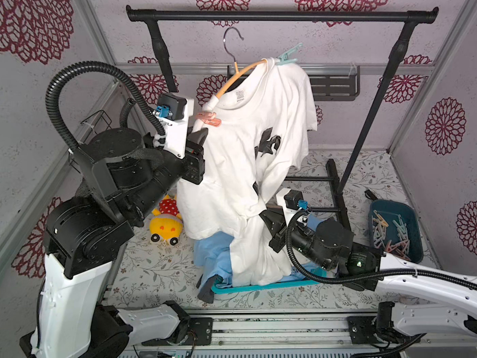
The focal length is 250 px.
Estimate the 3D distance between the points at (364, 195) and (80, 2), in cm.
119.6
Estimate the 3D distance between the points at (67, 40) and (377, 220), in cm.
117.7
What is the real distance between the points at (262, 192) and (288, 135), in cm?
16.3
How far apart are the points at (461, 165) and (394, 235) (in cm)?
33.1
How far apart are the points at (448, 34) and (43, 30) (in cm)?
121.8
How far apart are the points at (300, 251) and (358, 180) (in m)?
0.706
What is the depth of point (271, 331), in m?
0.764
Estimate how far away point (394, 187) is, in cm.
110.4
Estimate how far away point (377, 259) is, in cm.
49.4
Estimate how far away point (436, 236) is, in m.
0.989
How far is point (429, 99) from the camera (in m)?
1.020
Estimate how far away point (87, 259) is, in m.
0.296
